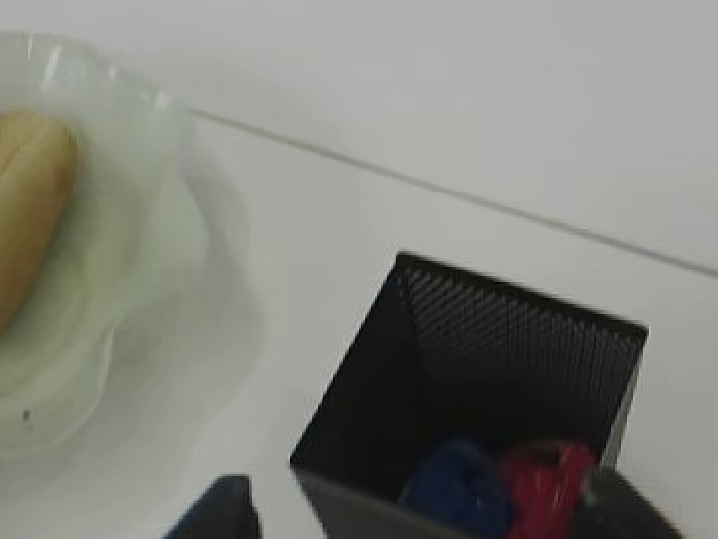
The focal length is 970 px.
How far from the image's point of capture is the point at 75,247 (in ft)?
1.389

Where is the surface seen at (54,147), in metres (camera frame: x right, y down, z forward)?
(-0.124, -0.050, 0.409)

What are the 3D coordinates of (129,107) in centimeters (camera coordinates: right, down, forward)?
(-9.6, -6.8, 41.6)

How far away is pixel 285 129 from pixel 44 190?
0.111 metres

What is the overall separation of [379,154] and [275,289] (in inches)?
3.19

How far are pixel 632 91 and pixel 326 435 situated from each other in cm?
25.7

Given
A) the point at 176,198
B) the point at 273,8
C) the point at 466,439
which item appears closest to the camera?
the point at 466,439

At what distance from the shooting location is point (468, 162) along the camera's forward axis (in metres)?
0.426

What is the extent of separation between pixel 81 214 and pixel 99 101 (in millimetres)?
49

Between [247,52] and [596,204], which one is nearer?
[596,204]

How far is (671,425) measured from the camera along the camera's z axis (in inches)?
13.55

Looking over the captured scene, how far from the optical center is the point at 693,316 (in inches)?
14.45

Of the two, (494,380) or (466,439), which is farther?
(466,439)

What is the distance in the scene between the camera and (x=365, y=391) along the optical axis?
26.9cm

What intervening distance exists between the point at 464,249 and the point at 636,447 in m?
0.108

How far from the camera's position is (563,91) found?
441 mm

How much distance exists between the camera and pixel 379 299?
0.850 feet

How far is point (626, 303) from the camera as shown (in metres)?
0.375

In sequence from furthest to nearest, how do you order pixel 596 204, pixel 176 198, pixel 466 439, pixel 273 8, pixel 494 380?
1. pixel 273 8
2. pixel 596 204
3. pixel 176 198
4. pixel 466 439
5. pixel 494 380

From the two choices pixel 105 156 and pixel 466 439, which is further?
pixel 105 156

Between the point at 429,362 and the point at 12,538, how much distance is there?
169 millimetres

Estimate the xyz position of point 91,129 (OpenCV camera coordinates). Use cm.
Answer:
(-11.3, -6.0, 42.4)

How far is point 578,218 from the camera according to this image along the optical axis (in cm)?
40.1
